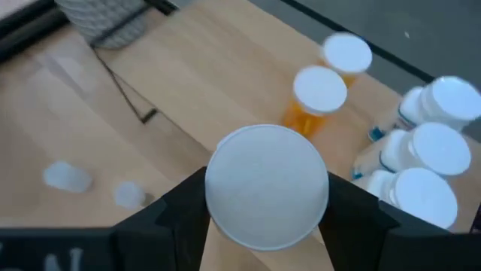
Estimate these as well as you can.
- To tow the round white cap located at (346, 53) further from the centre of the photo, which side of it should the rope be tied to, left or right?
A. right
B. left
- A. right
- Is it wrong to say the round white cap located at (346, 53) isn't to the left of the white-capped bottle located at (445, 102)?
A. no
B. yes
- B. yes
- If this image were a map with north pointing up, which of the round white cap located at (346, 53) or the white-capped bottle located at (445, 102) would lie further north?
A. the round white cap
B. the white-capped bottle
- A. the round white cap
